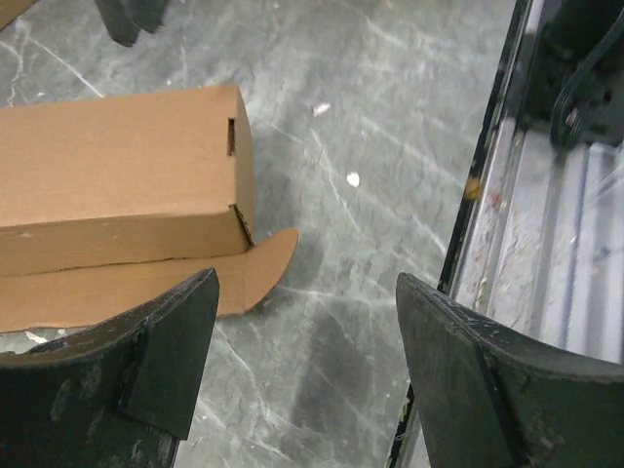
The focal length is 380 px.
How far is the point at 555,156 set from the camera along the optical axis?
26.6cm

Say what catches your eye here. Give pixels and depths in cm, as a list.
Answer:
- box [117, 185]: 20.0 cm

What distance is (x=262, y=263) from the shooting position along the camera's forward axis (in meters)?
0.217

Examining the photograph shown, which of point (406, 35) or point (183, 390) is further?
point (406, 35)

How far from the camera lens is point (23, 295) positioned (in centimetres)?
22.5

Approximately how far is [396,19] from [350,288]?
26.4cm

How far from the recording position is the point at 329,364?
0.206 metres

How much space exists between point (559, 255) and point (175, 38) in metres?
0.354

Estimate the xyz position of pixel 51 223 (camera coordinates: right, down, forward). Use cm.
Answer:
(-13.2, -0.7, 19.2)

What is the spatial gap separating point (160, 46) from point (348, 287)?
0.917 feet

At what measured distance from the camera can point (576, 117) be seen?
264mm

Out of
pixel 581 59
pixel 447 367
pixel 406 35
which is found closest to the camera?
pixel 447 367

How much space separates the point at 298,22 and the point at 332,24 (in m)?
0.032

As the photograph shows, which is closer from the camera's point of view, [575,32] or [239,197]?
[239,197]

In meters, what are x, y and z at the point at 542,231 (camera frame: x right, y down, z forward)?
(0.146, -0.003, 0.238)

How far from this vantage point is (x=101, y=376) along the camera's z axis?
6.8 cm

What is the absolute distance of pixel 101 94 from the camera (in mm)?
314

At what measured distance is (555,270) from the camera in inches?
8.86
